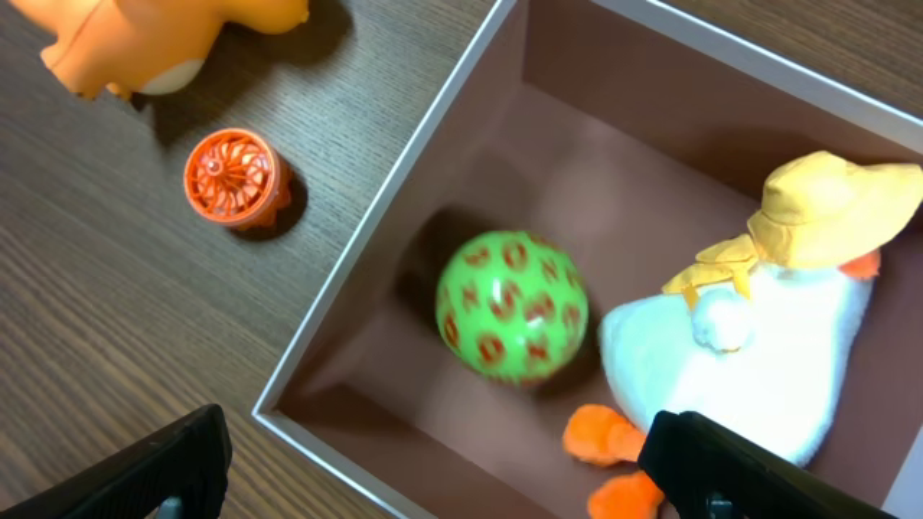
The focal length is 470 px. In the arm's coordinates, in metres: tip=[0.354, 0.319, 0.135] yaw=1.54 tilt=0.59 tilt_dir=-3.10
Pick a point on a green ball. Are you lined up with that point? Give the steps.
Green ball: pixel (511, 296)
Where the gripper would land: (472, 371)
Offset right in the picture ~ 0.016 m
Offset up in the picture ~ 0.034 m
Picture right, in the arm's axes = (cos(yaw), sin(yaw)) = (cos(1.54), sin(1.54)) = (0.031, 1.000)
Picture up, in the arm's axes = (-sin(yaw), cos(yaw)) = (-1.000, 0.031)
Move = offset right * picture right + offset up * picture up = 0.016 * (0.031, 1.000) + 0.034 * (-1.000, 0.031) = (-0.034, 0.017) m
New position = tip + move = (0.354, 0.319) + (-0.034, 0.017) = (0.320, 0.336) m
Distance to move = sqrt((-0.034)**2 + 0.017**2) = 0.038 m
Lined up (within 0.02 m)? 0.038 >= 0.02, so no
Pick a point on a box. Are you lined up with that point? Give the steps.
Box: pixel (613, 123)
Where the gripper would land: (472, 371)
Offset right in the picture ~ 0.075 m
Offset up in the picture ~ 0.128 m
Picture right, in the arm's axes = (cos(yaw), sin(yaw)) = (cos(1.54), sin(1.54)) = (0.031, 1.000)
Picture up, in the arm's axes = (-sin(yaw), cos(yaw)) = (-1.000, 0.031)
Move = offset right * picture right + offset up * picture up = 0.075 * (0.031, 1.000) + 0.128 * (-1.000, 0.031) = (-0.126, 0.079) m
New position = tip + move = (0.354, 0.319) + (-0.126, 0.079) = (0.228, 0.398) m
Distance to move = sqrt((-0.126)**2 + 0.079**2) = 0.149 m
Lined up (within 0.02 m)? 0.149 >= 0.02, so no
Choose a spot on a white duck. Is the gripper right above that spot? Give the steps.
White duck: pixel (726, 348)
Where the gripper would land: (472, 371)
Offset right in the picture ~ 0.090 m
Offset up in the picture ~ 0.015 m
Picture right, in the arm's axes = (cos(yaw), sin(yaw)) = (cos(1.54), sin(1.54)) = (0.031, 1.000)
Picture up, in the arm's axes = (-sin(yaw), cos(yaw)) = (-1.000, 0.031)
Move = offset right * picture right + offset up * picture up = 0.090 * (0.031, 1.000) + 0.015 * (-1.000, 0.031) = (-0.012, 0.090) m
New position = tip + move = (0.354, 0.319) + (-0.012, 0.090) = (0.342, 0.409) m
Distance to move = sqrt((-0.012)**2 + 0.090**2) = 0.091 m
Lined up (within 0.02 m)? 0.091 >= 0.02, so no
